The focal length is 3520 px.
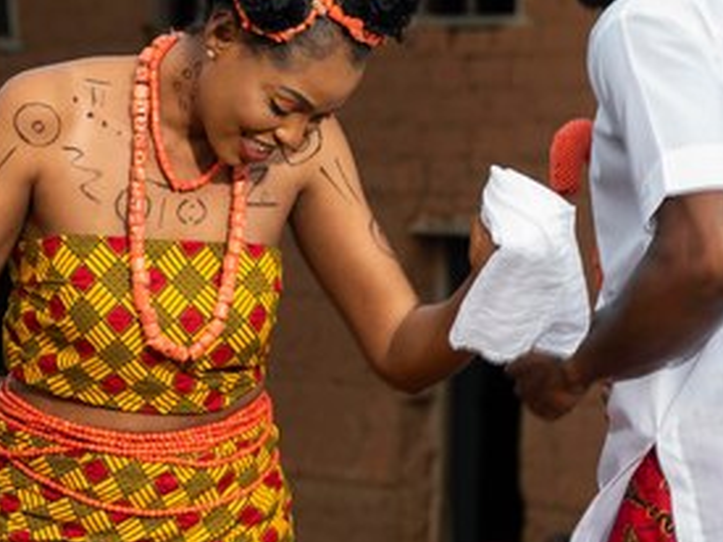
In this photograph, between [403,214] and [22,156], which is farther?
[403,214]

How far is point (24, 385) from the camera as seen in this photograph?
17.8ft

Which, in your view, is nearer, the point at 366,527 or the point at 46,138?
the point at 46,138

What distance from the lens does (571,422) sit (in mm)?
17986

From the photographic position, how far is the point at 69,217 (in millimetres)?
5341

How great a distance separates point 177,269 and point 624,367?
0.86m

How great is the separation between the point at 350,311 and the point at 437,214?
43.4 feet

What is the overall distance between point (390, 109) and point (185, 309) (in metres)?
13.7

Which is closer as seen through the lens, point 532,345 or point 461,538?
point 532,345

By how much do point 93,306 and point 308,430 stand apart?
14.1 metres

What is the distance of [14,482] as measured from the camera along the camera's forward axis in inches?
213

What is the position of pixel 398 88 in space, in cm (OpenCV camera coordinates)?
(20, -98, 1891)

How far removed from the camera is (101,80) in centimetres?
543

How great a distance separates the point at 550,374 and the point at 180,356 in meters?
0.61

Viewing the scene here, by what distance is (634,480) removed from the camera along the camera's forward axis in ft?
16.2

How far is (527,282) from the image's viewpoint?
490 cm

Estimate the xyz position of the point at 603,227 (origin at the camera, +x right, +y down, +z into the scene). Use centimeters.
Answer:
(34, -6, 501)

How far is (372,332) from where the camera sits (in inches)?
214

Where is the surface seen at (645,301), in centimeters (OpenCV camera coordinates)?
(38, 4, 469)

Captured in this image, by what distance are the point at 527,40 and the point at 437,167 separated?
87 centimetres

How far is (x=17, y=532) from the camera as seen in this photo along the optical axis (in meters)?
5.41
